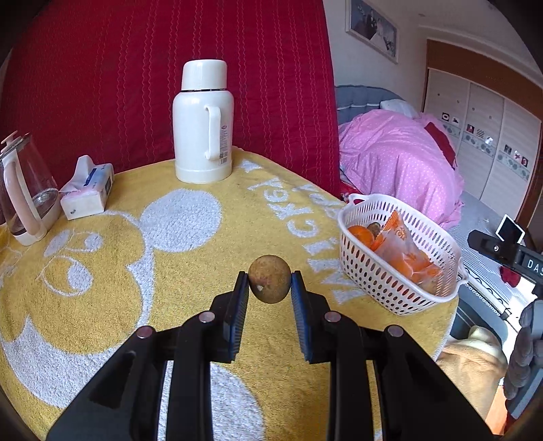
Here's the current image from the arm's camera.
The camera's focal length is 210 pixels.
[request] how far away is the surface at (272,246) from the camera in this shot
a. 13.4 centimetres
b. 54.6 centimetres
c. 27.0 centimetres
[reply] c. 27.0 centimetres
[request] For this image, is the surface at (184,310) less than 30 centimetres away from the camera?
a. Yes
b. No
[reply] a. Yes
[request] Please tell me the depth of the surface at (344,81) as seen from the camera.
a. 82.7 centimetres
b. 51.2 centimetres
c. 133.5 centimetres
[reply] c. 133.5 centimetres
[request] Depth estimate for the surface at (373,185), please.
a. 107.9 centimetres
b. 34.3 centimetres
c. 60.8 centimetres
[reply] a. 107.9 centimetres
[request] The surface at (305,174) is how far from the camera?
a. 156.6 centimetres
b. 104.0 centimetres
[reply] b. 104.0 centimetres
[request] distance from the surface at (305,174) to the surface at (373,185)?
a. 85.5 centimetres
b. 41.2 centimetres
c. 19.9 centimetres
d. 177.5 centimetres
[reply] b. 41.2 centimetres
